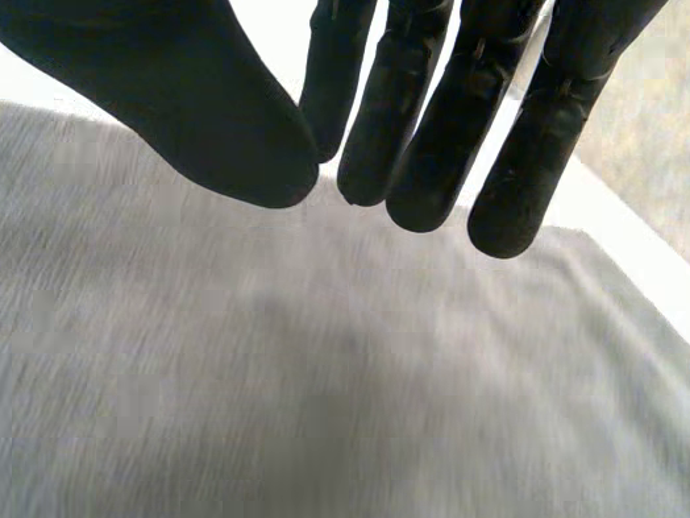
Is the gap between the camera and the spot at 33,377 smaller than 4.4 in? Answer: No.
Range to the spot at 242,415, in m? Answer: Roughly 0.191 m.
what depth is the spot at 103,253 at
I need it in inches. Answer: Roughly 8.6 in.
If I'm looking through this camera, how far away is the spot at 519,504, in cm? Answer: Roughly 21.8 cm.
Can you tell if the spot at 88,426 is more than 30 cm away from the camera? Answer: No.
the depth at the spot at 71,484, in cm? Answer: Roughly 15.1 cm.
